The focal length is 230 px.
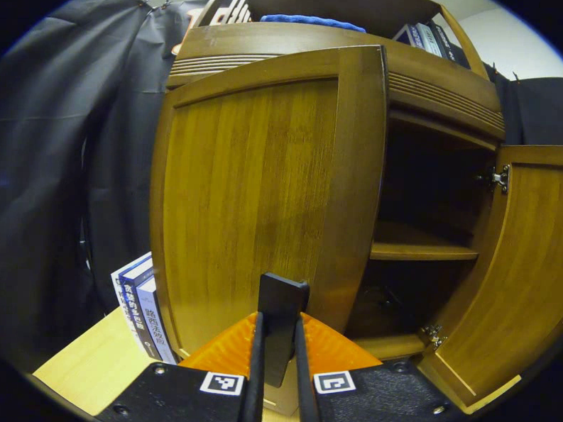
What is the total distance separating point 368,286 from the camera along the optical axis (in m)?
0.720

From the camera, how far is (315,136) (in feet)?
0.496

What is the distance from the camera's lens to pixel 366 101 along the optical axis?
0.123 metres

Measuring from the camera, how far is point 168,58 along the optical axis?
55.3 cm

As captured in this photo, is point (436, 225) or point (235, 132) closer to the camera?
point (235, 132)

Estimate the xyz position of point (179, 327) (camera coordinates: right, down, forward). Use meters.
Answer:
(-0.165, 0.216, 0.300)

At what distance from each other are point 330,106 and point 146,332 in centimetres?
54.4

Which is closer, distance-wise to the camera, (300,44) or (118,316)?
(300,44)

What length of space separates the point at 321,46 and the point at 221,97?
18.5cm

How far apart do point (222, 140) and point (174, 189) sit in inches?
3.85

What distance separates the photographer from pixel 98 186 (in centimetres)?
52.6

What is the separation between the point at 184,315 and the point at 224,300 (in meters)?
0.120

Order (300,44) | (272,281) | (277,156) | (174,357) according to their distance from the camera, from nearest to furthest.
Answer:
(272,281) → (277,156) → (300,44) → (174,357)

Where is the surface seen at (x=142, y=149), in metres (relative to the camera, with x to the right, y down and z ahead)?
(-0.446, -0.225, 0.606)

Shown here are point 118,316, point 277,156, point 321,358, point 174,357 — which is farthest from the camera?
point 118,316

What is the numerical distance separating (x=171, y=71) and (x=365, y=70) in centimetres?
27.8

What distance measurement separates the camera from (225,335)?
107 millimetres

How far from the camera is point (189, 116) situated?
0.718ft

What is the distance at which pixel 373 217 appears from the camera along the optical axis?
0.134m

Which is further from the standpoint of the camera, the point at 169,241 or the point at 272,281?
the point at 169,241

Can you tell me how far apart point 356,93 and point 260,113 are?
0.267 ft

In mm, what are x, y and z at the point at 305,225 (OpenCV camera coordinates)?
(17, 12, 163)

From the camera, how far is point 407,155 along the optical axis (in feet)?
1.742
